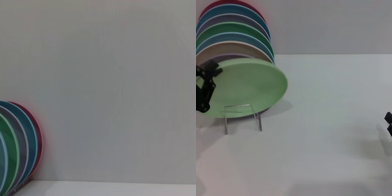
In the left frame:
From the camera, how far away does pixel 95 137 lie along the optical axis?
0.526 m

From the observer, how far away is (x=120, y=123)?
0.506 m

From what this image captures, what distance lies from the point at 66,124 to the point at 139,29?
0.250 metres

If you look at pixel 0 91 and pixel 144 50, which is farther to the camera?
pixel 0 91

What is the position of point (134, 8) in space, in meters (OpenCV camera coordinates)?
(0.068, -0.171, 0.476)

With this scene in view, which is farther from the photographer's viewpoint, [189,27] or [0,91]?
[0,91]

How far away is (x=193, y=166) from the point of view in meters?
0.471

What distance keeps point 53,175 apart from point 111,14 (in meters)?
0.374

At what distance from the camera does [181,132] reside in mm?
472

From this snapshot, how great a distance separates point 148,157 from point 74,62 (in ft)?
0.808

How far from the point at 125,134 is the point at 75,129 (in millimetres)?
111

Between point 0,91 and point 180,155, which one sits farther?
point 0,91

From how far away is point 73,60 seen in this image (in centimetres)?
52.6

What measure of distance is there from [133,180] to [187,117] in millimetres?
166

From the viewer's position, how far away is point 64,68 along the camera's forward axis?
21.06 inches

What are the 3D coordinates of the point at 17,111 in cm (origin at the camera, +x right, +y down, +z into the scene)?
(-17.4, 2.9, 53.0)

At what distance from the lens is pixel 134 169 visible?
19.89 inches

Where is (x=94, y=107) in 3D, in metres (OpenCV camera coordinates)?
(-0.006, 0.020, 0.521)

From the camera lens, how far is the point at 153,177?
0.492 meters

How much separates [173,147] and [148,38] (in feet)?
0.691

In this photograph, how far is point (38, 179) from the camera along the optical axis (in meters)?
0.580
